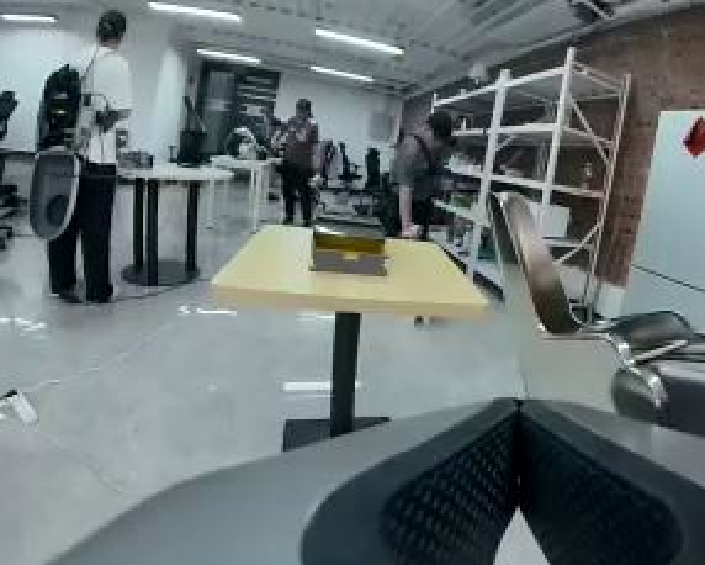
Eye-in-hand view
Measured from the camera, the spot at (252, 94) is 2133.7 cm away.
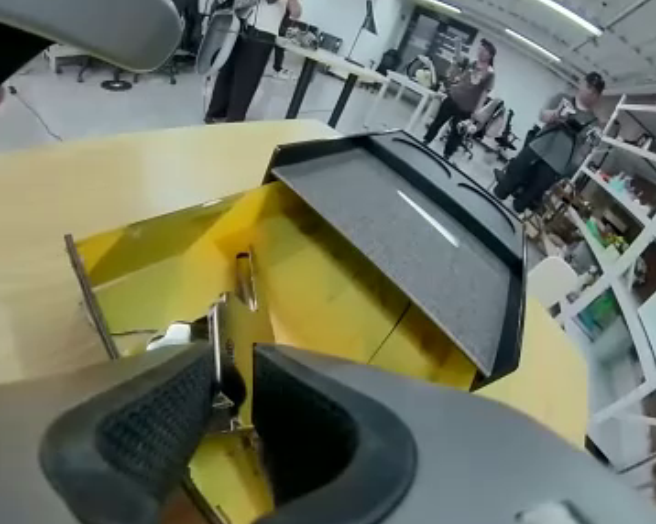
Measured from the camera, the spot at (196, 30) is 675.6 cm away.
